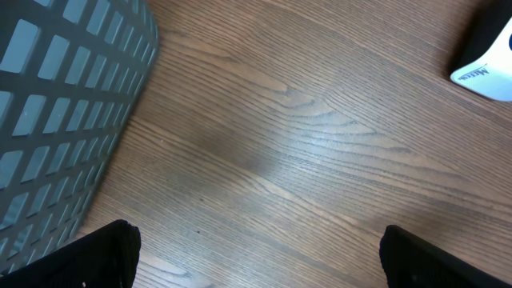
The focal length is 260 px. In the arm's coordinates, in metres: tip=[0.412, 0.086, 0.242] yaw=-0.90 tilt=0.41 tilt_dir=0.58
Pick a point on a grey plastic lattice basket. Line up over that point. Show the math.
Grey plastic lattice basket: pixel (78, 44)
Going straight down, the gripper lands at: (249, 160)
Offset right in the picture ≈ -0.112 m
Offset up in the picture ≈ 0.094 m
Picture right, in the arm's axes = (cos(yaw), sin(yaw)) = (cos(-0.90), sin(-0.90)) = (0.622, -0.783)
Picture up, in the arm's axes = (-sin(yaw), cos(yaw)) = (0.783, 0.622)
Move = offset right × picture right + offset up × picture up = -0.112 × (0.622, -0.783) + 0.094 × (0.783, 0.622) = (0.004, 0.146) m
Goal = tip + move = (0.412, 0.086) + (0.004, 0.146) = (0.416, 0.232) m
Distance to move = √(0.004² + 0.146²) = 0.146 m
Lined up before moving (within 0.02 m)? 0.146 ≥ 0.02, so no
